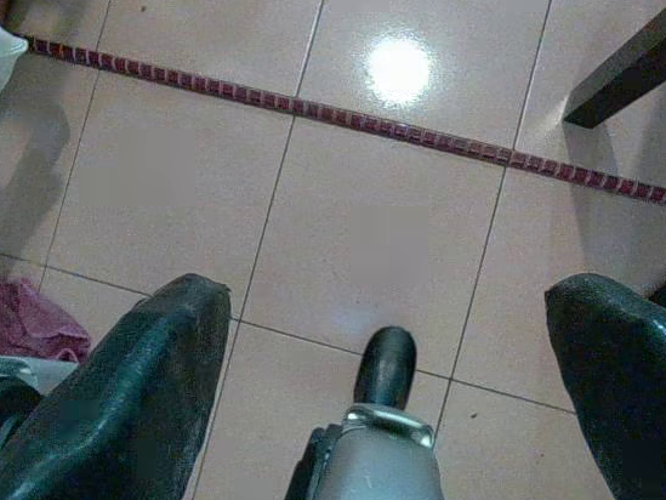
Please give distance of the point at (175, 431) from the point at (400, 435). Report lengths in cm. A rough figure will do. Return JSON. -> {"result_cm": 24}
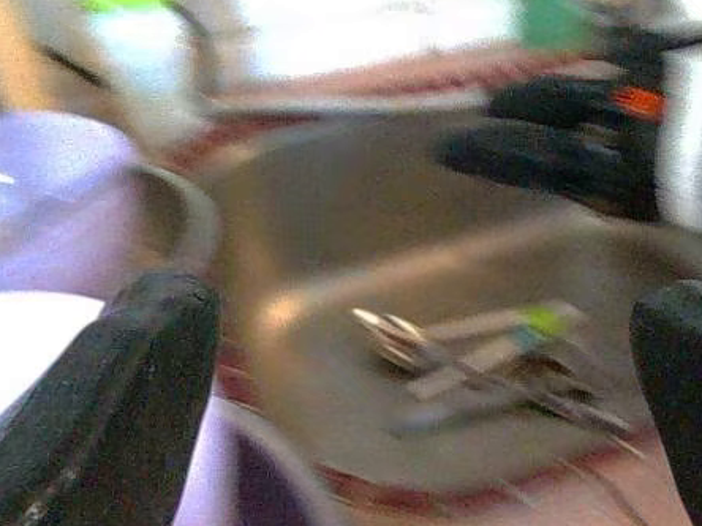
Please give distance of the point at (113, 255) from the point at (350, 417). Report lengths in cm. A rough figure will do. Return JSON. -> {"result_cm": 23}
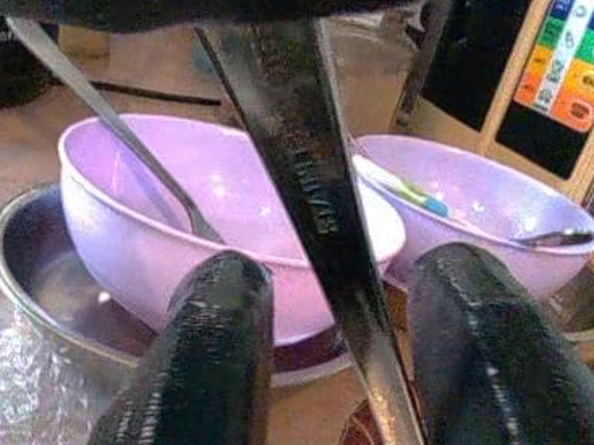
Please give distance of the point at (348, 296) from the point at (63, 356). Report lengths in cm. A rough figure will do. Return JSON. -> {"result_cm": 19}
